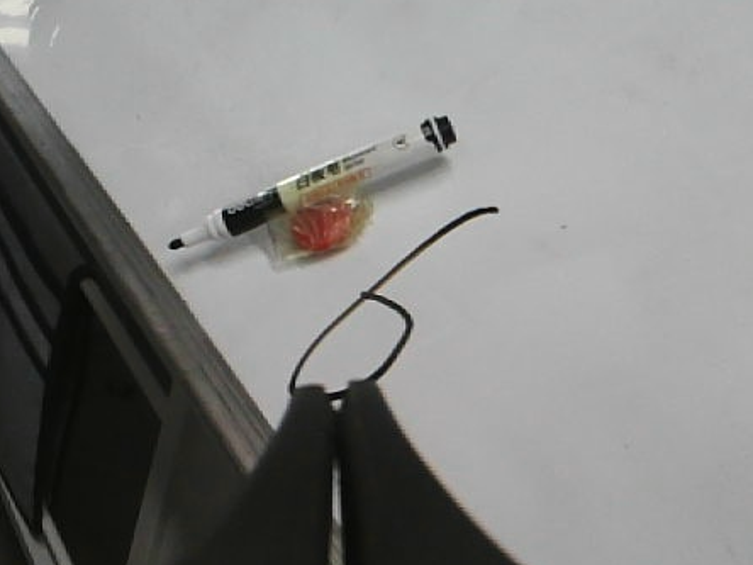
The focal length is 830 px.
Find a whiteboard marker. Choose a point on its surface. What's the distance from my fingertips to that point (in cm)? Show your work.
Where the fingertips would meet: pixel (349, 442), depth ≈ 11.7 cm
Whiteboard marker: pixel (380, 158), depth ≈ 37.3 cm
Ahead = object depth − fingertip depth = 37.3 − 11.7 = 25.6 cm
Right of the fingertips ≈ 1.6 cm
Down from the fingertips ≈ -5.8 cm
Distance = √(ahead² + right² + down²) = √(25.6² + 1.6² + (-5.8)²) = 26.3 cm
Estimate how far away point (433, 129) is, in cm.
36.8
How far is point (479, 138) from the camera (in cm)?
37.7
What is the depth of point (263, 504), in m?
0.080
